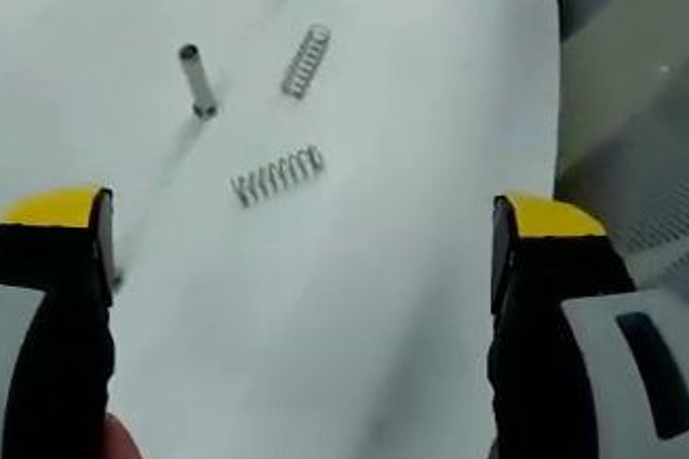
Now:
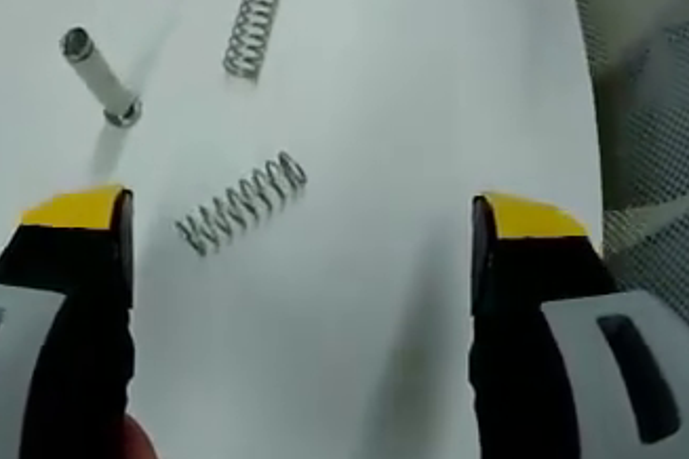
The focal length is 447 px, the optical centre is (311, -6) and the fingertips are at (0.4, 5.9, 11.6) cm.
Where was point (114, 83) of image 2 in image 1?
[206, 86]
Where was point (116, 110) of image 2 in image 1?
[202, 105]
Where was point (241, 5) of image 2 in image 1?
[299, 48]
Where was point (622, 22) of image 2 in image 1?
[608, 99]
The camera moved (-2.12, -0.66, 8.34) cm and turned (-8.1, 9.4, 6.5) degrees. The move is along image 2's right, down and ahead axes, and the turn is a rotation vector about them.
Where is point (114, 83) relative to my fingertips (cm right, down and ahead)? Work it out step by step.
Same point in image 1: (206, 86)
Lens distortion: large, but it has little effect on this depth
Corrected for the turn = (206, 86) rotated by (8.1, -9.4, -6.5) degrees = (136, 40)
Shift in y = 40 − 83 = -43 px
Pixels from centre = 40 − (-6) = 46 px
Depth = (focal length × move down − pixels from centre × move ahead) ÷ shift = (447 × (-0.66) − 46 × 8.34) ÷ (-43) = (-295.02 − 383.64) ÷ (-43) = -678.66 ÷ (-43) = 15.8 cm
Right of the camera ≈ -7.6 cm
Down from the camera ≈ 3.4 cm
From the fingertips = (right, down, depth) − fingertips = (-7.6, 3.4, 15.8) − (0.4, 5.9, 11.6) = (-8.0, -2.5, 4.2) cm
Between the fingers? no
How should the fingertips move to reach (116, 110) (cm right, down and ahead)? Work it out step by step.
Same point in image 1: (202, 105)
Lens distortion: large, but it has little effect on this depth
Corrected for the turn = (202, 105) rotated by (8.1, -9.4, -6.5) degrees = (135, 60)
Shift in y = 60 − 110 = -50 px
Pixels from centre = 60 − (-6) = 66 px
Depth = (focal length × move down − pixels from centre × move ahead) ÷ shift = (447 × (-0.66) − 66 × 8.34) ÷ (-50) = (-295.02 − 550.44) ÷ (-50) = -845.46 ÷ (-50) = 16.9 cm
Right of the camera ≈ -8.1 cm
Down from the camera ≈ 4.8 cm
From the fingertips = (right, down, depth) − fingertips = (-8.1, 4.8, 16.9) − (0.4, 5.9, 11.6) = (-8.5, -1.1, 5.3) cm
Between the fingers? no
